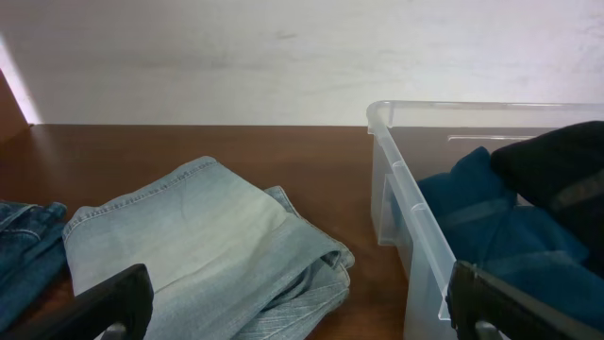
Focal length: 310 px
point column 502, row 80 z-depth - 0.57 m
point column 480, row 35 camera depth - 0.53 m
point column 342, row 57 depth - 0.55 m
